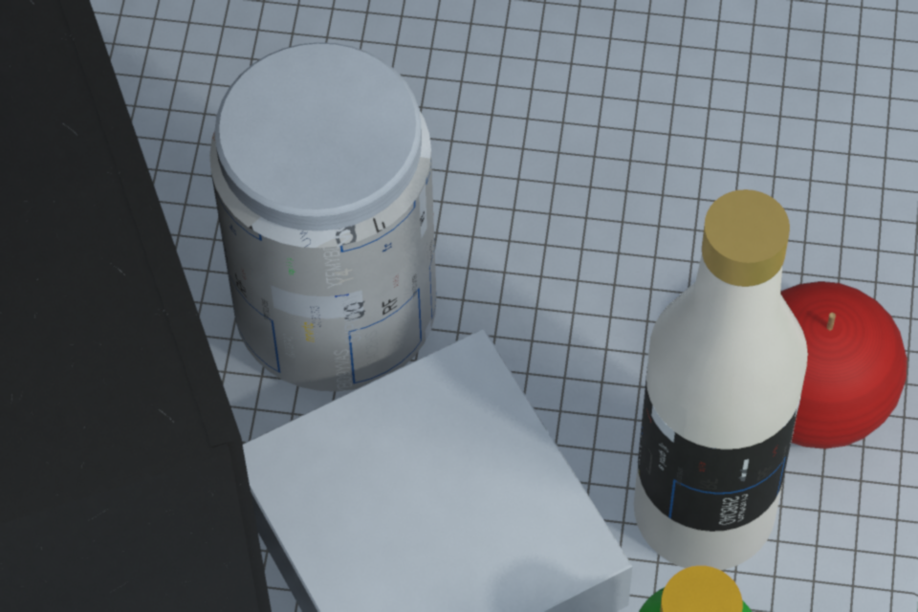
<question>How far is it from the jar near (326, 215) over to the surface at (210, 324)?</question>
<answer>16.1 cm.</answer>
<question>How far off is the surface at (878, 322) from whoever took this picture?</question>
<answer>117.7 cm.</answer>
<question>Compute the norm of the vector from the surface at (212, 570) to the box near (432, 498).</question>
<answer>20.4 cm.</answer>
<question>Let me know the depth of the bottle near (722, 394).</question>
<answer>105.9 cm.</answer>
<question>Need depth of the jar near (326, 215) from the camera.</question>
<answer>110.4 cm.</answer>
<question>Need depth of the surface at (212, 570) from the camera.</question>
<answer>97.1 cm.</answer>
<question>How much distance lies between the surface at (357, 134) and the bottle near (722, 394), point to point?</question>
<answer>18.1 cm.</answer>
